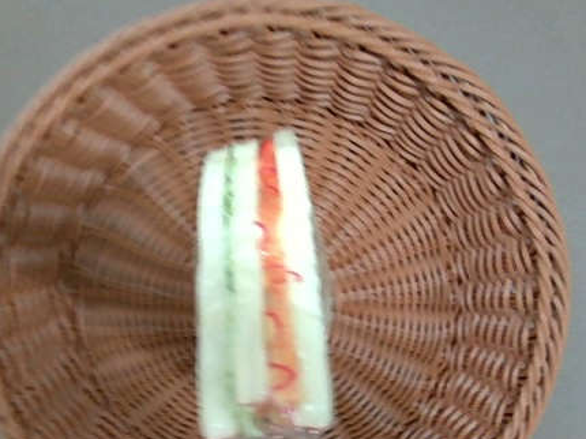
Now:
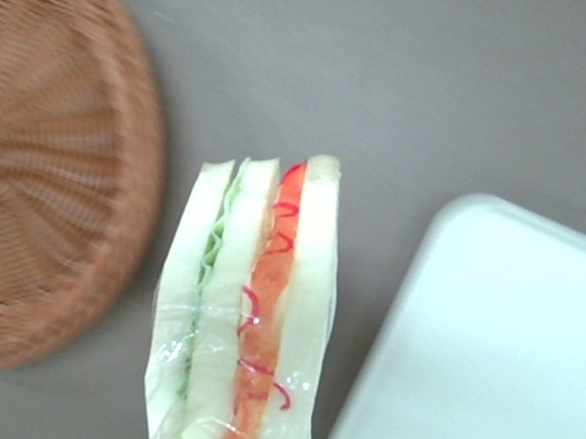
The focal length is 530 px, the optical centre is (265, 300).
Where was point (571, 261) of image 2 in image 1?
out of view
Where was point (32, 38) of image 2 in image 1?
[387, 206]
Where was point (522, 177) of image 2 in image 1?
out of view
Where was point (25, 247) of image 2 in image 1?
hidden
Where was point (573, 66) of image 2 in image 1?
out of view
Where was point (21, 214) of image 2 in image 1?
hidden
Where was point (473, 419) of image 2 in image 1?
out of view
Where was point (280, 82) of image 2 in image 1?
out of view
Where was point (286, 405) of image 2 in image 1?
moved
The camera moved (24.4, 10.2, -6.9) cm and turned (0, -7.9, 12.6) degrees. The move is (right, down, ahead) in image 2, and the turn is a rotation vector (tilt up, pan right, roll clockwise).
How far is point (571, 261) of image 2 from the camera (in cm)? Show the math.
In image 1: out of view, so can't triangulate
Depth by eye ≈ 35.4 cm
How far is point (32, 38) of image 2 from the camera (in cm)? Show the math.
In image 1: (387, 206)
Lens distortion: small
Corrected for the turn = (387, 206) rotated by (0, 7.9, -12.6) degrees = (441, 169)
Parallax in x = 441 − 32 = 409 px
Pixels from centre = 441 − 265 = 176 px
Depth = (focal length × move right − pixels from centre × move ahead) ÷ parallax = (530 × 24.4 − 176 × (-6.9)) ÷ 409 = (12932 − (-1214.4)) ÷ 409 = 14146.4 ÷ 409 = 34.6 cm
